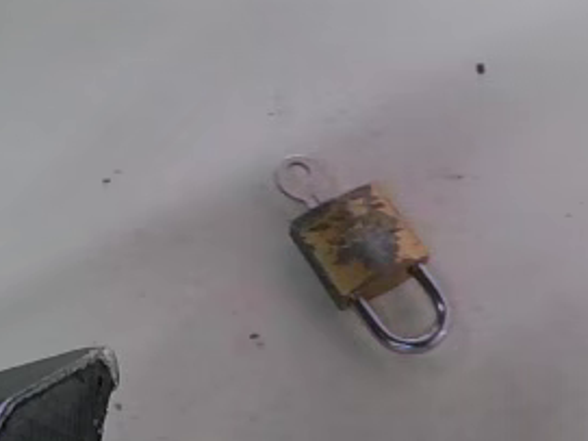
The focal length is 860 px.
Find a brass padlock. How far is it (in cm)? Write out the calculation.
Location: (350, 235)
Edges: (322, 279), (407, 223)
Span in pixels = √((407 − 322)² + (279 − 223)²) = 102 px
Physical span ≈ 2.2 cm
Depth = focal length × physical span / span in pixels = 860 × 2.2 / 102 = 18.5 cm
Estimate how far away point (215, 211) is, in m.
0.19
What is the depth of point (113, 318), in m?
0.18
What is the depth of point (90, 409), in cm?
9.3
